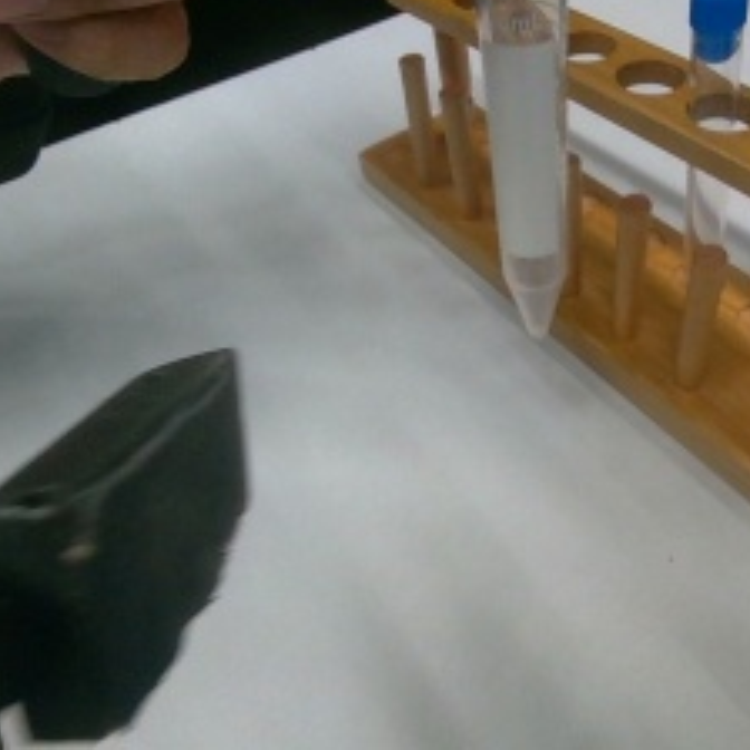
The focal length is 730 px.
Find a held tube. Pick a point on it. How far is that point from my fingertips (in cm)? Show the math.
Where the fingertips would meet: at (541, 389), depth ≈ 11.2 cm
Held tube: at (523, 145), depth ≈ 14.5 cm
Ahead = object depth − fingertip depth = 14.5 − 11.2 = 3.3 cm
Right of the fingertips ≈ -0.1 cm
Down from the fingertips ≈ -4.7 cm
Distance = √(ahead² + right² + down²) = √(3.3² + (-0.1)² + (-4.7)²) = 5.7 cm
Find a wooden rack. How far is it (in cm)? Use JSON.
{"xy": [714, 373], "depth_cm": 24.4}
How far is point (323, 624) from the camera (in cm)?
21.3
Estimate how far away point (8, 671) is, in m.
0.060
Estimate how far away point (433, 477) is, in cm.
24.3
